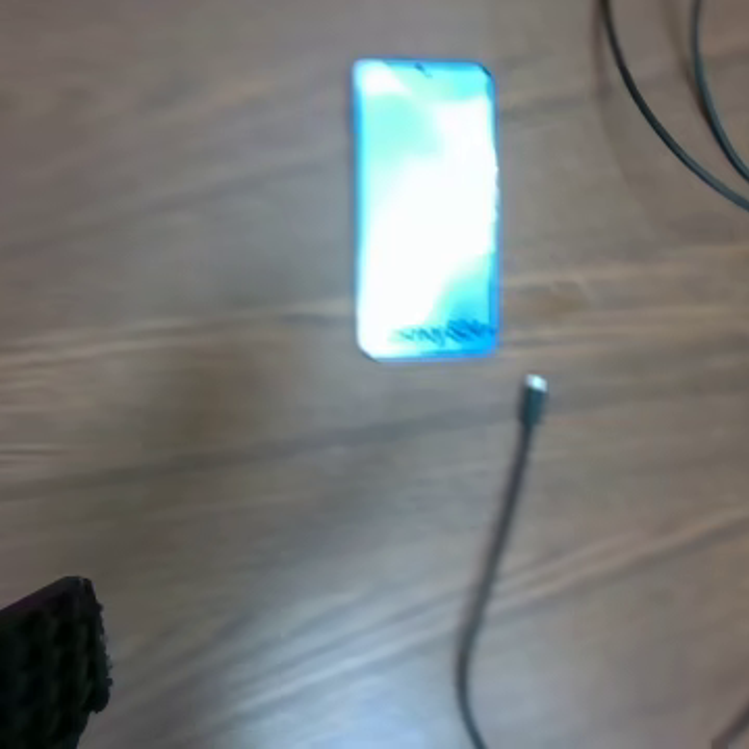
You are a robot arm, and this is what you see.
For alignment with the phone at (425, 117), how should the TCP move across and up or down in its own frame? Move 3 millimetres left and 37 millimetres up.
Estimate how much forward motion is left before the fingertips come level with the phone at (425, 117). Looks like 315 millimetres.
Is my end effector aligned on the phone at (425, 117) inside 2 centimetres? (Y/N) N.
